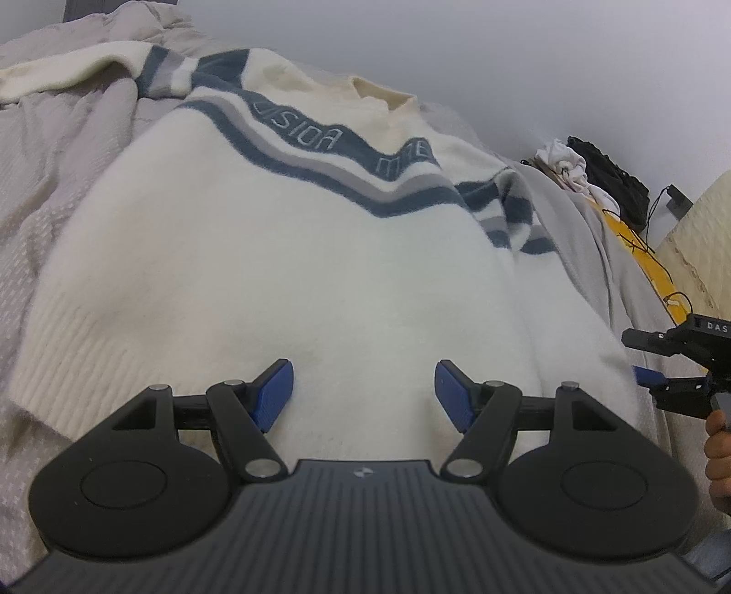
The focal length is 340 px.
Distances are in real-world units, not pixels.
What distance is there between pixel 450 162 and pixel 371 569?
0.585 m

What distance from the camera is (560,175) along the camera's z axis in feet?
3.436

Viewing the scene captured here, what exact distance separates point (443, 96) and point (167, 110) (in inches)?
41.96

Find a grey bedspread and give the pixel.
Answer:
(64,192)

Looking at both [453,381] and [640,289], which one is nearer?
[453,381]

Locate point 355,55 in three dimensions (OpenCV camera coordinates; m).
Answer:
(-0.042, -0.857, 1.056)

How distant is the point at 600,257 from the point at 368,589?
65.4cm

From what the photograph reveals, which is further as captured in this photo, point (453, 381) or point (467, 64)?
point (467, 64)

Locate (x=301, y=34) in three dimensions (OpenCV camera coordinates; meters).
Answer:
(-0.241, -0.947, 1.008)

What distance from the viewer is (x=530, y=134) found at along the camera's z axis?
3.798 ft

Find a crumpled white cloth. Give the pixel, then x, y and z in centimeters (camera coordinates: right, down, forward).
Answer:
(567, 164), at (71.1, -45.4, 102.9)

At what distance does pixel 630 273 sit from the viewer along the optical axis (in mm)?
512

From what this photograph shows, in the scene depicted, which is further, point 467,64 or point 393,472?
point 467,64

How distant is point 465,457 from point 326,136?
0.428 metres

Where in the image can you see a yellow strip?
(640, 255)

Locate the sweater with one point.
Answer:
[283,255]

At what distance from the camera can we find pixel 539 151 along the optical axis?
1.143 m

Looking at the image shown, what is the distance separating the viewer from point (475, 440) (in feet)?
0.235

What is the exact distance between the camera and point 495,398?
9.3 cm

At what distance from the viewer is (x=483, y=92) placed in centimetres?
108.8

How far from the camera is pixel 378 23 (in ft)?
3.157
